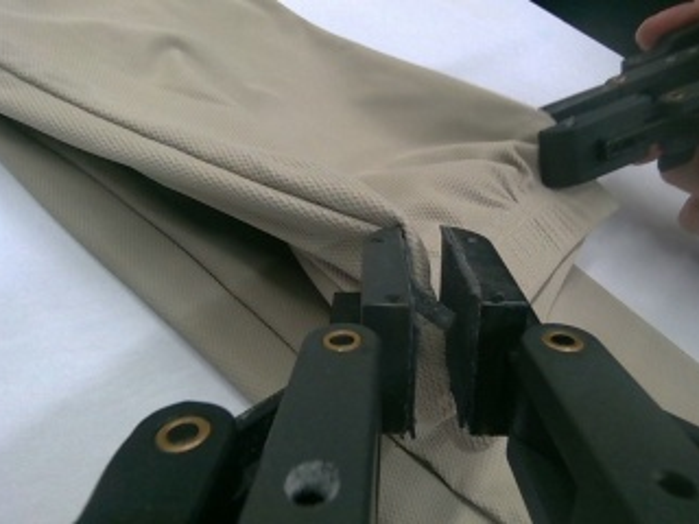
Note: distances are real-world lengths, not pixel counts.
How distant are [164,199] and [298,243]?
0.215ft

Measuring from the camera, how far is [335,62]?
0.235 meters

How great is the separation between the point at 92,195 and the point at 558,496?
0.172 metres

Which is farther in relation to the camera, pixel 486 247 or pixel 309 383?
pixel 486 247

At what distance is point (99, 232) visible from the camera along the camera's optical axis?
0.164 m

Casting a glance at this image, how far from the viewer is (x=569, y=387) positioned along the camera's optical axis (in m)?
0.060

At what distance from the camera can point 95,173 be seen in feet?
0.577

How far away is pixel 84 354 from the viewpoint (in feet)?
0.452

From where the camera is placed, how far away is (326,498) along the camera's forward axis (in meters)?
0.049

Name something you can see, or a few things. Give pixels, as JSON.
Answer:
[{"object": "trousers", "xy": [271, 143]}]

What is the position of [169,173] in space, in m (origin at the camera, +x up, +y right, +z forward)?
(0.026, -0.052, 0.141)

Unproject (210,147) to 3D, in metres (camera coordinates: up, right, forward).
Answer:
(0.034, -0.040, 0.141)

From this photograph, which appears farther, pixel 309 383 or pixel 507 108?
pixel 507 108

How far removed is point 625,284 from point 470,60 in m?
0.189

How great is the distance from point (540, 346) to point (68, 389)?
12.3 centimetres

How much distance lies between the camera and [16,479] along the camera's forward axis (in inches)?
4.55

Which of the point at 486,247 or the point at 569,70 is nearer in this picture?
the point at 486,247

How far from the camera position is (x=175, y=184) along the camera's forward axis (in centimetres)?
14.2
